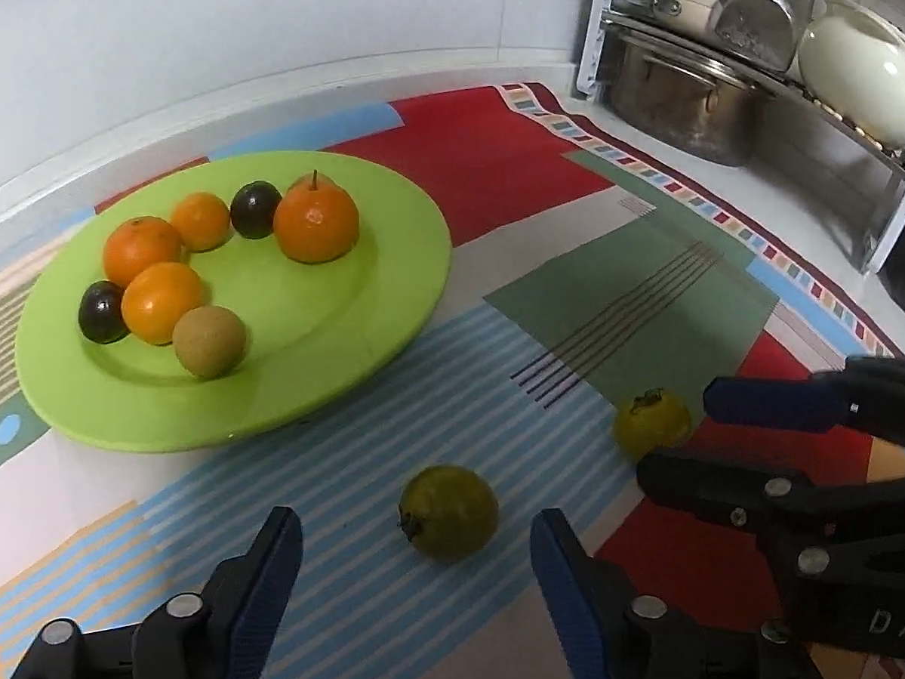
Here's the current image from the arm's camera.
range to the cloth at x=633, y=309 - 21 cm
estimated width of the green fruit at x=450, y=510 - 3 cm
